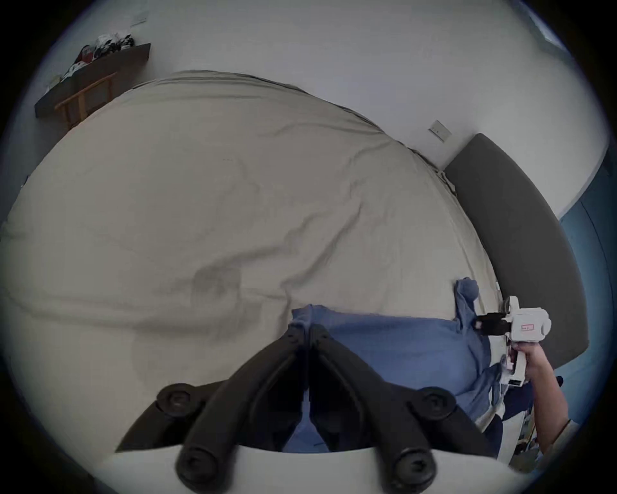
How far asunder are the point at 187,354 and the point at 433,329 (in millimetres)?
371

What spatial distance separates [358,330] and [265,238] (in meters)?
0.172

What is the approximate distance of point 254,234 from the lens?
23.0 cm

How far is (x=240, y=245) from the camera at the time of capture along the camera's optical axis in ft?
0.704

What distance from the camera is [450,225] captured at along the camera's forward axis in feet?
1.893

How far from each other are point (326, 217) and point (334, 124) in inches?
20.89

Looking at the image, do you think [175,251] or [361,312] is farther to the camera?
[361,312]

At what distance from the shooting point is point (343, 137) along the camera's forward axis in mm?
554

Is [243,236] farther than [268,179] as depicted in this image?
No

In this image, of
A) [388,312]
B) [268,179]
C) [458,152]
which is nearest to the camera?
[388,312]

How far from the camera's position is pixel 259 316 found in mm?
181

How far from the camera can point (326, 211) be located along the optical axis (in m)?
0.308

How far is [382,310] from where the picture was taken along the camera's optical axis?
247 mm

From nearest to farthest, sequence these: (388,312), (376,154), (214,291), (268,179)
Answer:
(214,291), (388,312), (268,179), (376,154)

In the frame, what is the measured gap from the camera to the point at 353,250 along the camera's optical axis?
0.933 feet

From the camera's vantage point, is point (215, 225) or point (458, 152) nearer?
point (215, 225)

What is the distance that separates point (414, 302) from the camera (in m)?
0.282

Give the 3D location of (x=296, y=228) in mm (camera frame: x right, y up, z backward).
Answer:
(-18, 28, -262)

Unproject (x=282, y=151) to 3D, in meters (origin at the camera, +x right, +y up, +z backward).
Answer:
(-0.056, 0.207, -0.358)

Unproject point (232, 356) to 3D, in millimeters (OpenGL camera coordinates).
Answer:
(-75, -106, -149)

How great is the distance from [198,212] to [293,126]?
40.4cm

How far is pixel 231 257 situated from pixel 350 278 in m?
0.162

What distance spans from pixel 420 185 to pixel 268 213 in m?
0.682
